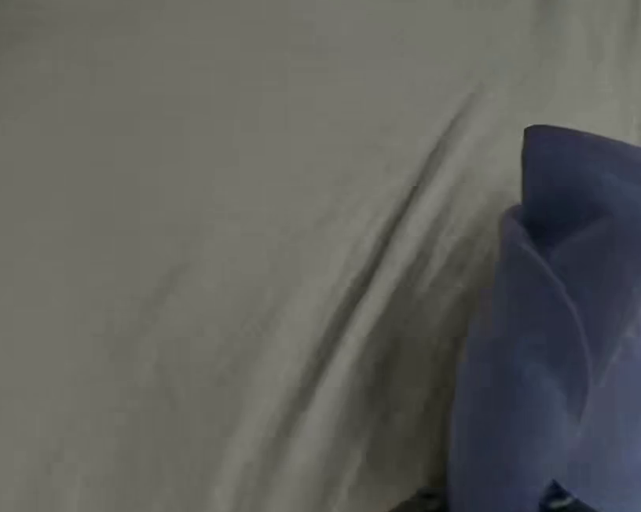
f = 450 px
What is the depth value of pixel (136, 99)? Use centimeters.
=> 13.8
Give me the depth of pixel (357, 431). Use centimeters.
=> 13.4
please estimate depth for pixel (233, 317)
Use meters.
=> 0.132
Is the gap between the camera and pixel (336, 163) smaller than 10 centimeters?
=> no
